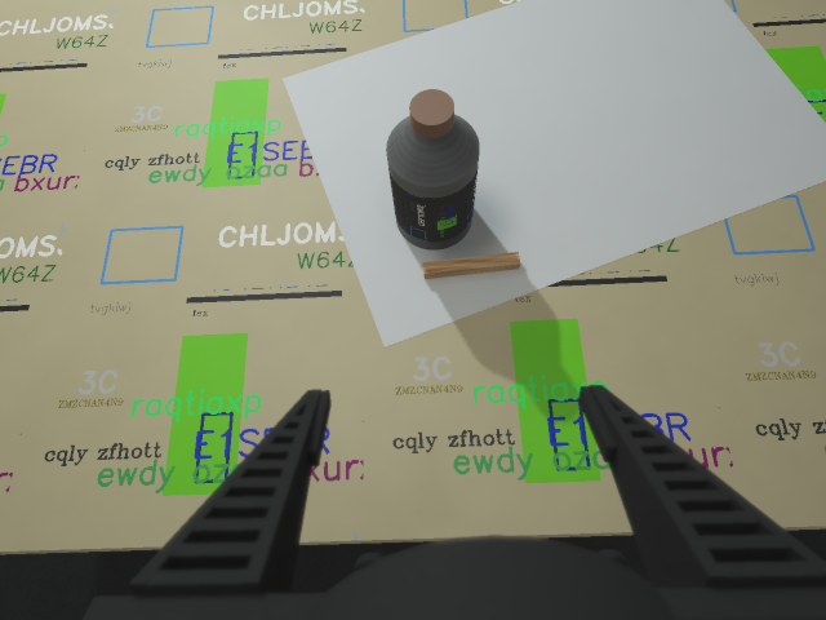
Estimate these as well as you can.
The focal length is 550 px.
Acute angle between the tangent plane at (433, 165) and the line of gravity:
38°
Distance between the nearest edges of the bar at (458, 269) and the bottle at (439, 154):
16 millimetres
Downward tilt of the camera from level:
69°
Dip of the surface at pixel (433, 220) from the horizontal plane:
90°
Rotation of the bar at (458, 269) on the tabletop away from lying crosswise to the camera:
6°
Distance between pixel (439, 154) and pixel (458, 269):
112 millimetres
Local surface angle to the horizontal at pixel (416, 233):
90°
